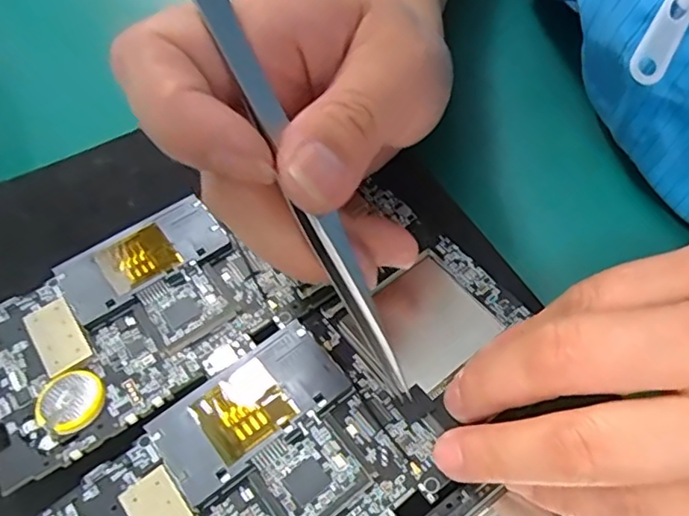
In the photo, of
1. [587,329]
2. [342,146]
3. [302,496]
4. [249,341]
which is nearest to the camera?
[587,329]

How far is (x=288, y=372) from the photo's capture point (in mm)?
193

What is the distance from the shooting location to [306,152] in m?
0.148

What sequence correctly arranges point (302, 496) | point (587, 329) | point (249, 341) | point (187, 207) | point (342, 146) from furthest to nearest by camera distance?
1. point (187, 207)
2. point (249, 341)
3. point (302, 496)
4. point (342, 146)
5. point (587, 329)

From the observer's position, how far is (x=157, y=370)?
0.204m

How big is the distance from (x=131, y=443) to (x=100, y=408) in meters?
0.016

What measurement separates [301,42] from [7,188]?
0.171 metres

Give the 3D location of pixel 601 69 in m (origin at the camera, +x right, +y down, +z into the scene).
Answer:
(0.089, -0.065, 0.198)

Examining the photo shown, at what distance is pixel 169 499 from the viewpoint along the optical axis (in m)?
0.177

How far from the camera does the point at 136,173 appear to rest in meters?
0.267

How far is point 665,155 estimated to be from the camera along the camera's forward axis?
0.199 metres

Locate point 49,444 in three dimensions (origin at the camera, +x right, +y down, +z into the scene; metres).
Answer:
(-0.089, 0.058, 0.194)

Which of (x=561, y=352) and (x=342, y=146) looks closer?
(x=561, y=352)

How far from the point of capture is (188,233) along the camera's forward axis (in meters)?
0.235

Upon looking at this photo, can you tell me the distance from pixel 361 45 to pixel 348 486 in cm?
12.6

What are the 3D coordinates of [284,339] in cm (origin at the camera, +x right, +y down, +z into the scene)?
(-1.9, 2.7, 20.0)

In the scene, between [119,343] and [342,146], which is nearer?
[342,146]

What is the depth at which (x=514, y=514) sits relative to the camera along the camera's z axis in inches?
6.22

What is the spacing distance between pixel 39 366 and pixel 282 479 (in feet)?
0.306

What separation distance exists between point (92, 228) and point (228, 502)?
0.130 meters

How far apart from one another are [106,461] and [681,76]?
21.2 cm

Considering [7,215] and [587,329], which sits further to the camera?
[7,215]

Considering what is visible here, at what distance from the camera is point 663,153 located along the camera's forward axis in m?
0.199
